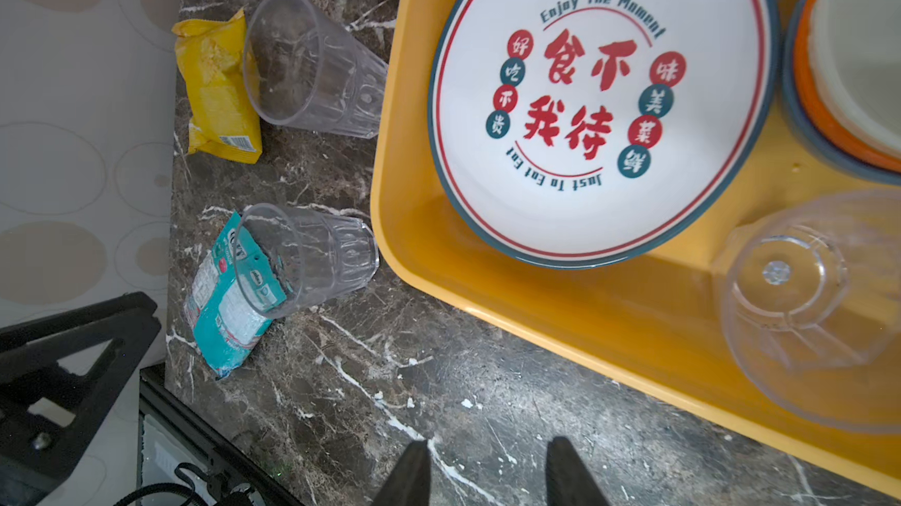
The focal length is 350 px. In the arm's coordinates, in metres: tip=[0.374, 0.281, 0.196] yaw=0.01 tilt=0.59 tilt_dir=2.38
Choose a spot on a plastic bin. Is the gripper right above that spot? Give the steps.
Plastic bin: pixel (628, 317)
Spot straight below the gripper: (571, 344)
Error right in the picture ≈ 0.026 m
Error up in the picture ≈ 0.005 m
Picture right, in the arm's axes = (cos(yaw), sin(yaw)) = (cos(0.01), sin(0.01)) = (1.000, 0.010)
Picture up, in the arm's axes = (-sin(yaw), cos(yaw)) = (-0.010, 1.000)
Move = error right * picture right + error up * picture up = 0.026 * (1.000, 0.010) + 0.005 * (-0.010, 1.000) = (0.026, 0.005) m
New position = tip + move = (0.374, 0.281) + (0.026, 0.005) = (0.400, 0.286) m
Length of the move = sqrt(0.026^2 + 0.005^2) = 0.026 m
Lined up (within 0.02 m)? 0.026 >= 0.02, so no
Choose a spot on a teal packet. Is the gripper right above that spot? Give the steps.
Teal packet: pixel (225, 321)
Spot straight below the gripper: (571, 344)
Error right in the picture ≈ -0.410 m
Error up in the picture ≈ -0.038 m (measured in the arm's xy plane; from this camera angle, the point appears above the landing spot)
Picture right, in the arm's axes = (cos(yaw), sin(yaw)) = (cos(0.01), sin(0.01)) = (1.000, 0.010)
Picture up, in the arm's axes = (-sin(yaw), cos(yaw)) = (-0.010, 1.000)
Move = error right * picture right + error up * picture up = -0.410 * (1.000, 0.010) + (-0.038) * (-0.010, 1.000) = (-0.410, -0.042) m
New position = tip + move = (0.374, 0.281) + (-0.410, -0.042) = (-0.036, 0.239) m
Length of the move = sqrt((-0.410)^2 + (-0.042)^2) = 0.412 m
Lined up (within 0.02 m)? 0.412 >= 0.02, so no
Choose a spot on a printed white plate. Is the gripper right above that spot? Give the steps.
Printed white plate: pixel (604, 72)
Spot straight below the gripper: (571, 344)
Error right in the picture ≈ 0.010 m
Error up in the picture ≈ 0.149 m
Picture right, in the arm's axes = (cos(yaw), sin(yaw)) = (cos(0.01), sin(0.01)) = (1.000, 0.010)
Picture up, in the arm's axes = (-sin(yaw), cos(yaw)) = (-0.010, 1.000)
Move = error right * picture right + error up * picture up = 0.010 * (1.000, 0.010) + 0.149 * (-0.010, 1.000) = (0.009, 0.149) m
New position = tip + move = (0.374, 0.281) + (0.009, 0.149) = (0.383, 0.430) m
Length of the move = sqrt(0.009^2 + 0.149^2) = 0.149 m
Lined up (within 0.02 m)? 0.149 >= 0.02, so no
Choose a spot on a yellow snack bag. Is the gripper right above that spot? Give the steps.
Yellow snack bag: pixel (225, 130)
Spot straight below the gripper: (571, 344)
Error right in the picture ≈ -0.379 m
Error up in the picture ≈ 0.163 m
Picture right, in the arm's axes = (cos(yaw), sin(yaw)) = (cos(0.01), sin(0.01)) = (1.000, 0.010)
Picture up, in the arm's axes = (-sin(yaw), cos(yaw)) = (-0.010, 1.000)
Move = error right * picture right + error up * picture up = -0.379 * (1.000, 0.010) + 0.163 * (-0.010, 1.000) = (-0.381, 0.159) m
New position = tip + move = (0.374, 0.281) + (-0.381, 0.159) = (-0.007, 0.440) m
Length of the move = sqrt((-0.381)^2 + 0.159^2) = 0.413 m
Lined up (within 0.02 m)? 0.413 >= 0.02, so no
